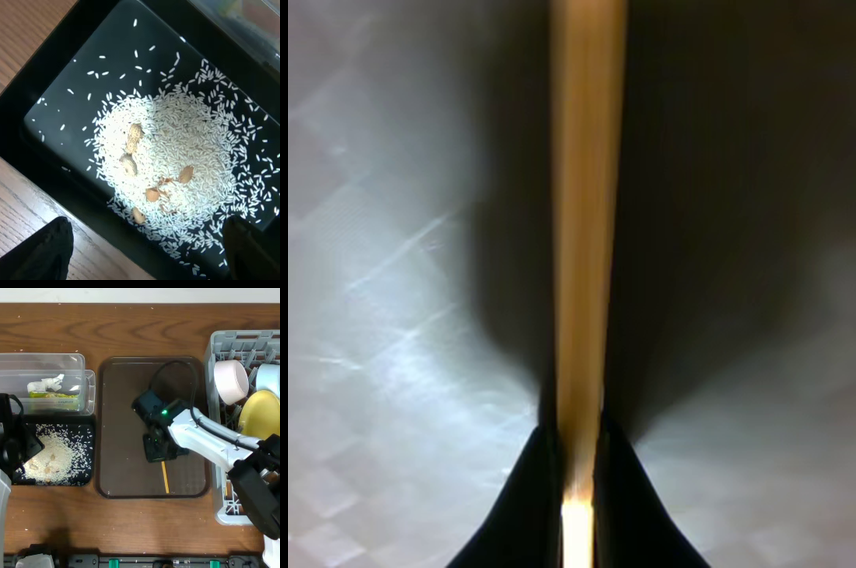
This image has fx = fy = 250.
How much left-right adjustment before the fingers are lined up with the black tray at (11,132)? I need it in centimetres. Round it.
12 centimetres to the left, roughly.
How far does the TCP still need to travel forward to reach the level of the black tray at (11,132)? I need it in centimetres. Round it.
Estimated 13 centimetres.
